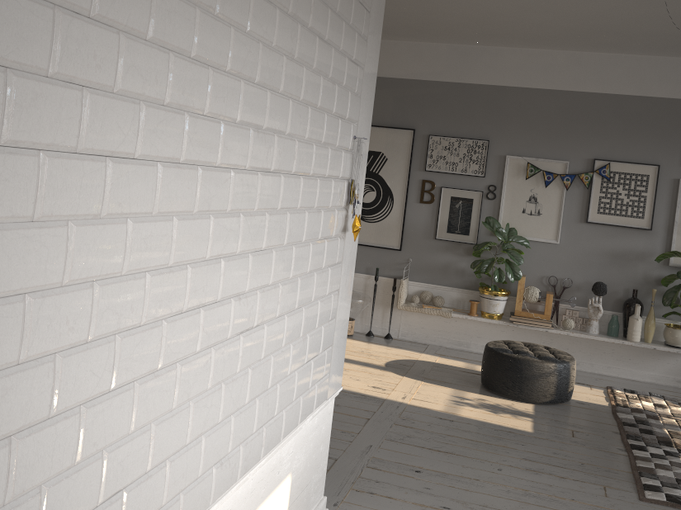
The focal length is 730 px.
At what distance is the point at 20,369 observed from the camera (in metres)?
1.23

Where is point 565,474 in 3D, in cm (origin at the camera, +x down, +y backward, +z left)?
(126, -434, -130)

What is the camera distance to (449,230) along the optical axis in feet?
23.8

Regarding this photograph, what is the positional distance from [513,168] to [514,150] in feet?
0.59

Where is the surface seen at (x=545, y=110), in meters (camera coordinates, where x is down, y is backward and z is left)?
(-1.39, -6.94, -1.97)

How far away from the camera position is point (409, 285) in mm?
7427

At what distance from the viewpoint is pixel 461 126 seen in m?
7.16

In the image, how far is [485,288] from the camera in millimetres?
7122

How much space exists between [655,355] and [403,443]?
3434 mm

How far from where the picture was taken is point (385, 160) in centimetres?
738

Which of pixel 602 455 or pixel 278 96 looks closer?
pixel 278 96

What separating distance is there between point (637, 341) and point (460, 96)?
2.80 m

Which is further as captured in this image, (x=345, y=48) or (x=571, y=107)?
(x=571, y=107)

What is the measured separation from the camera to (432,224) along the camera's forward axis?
7.32 metres

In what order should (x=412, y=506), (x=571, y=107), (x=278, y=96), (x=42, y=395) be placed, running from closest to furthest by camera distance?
(x=42, y=395) < (x=278, y=96) < (x=412, y=506) < (x=571, y=107)

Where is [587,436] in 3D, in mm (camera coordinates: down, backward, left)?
(1226, -5096, -1679)

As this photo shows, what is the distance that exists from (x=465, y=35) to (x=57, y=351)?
6019 millimetres

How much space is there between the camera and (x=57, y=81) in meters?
1.21

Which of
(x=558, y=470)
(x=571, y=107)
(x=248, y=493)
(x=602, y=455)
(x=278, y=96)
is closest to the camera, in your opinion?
(x=278, y=96)

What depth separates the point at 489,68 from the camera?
7.05m

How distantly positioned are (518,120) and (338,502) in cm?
454

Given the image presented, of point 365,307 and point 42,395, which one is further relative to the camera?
point 365,307

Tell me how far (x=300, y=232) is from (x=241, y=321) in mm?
504
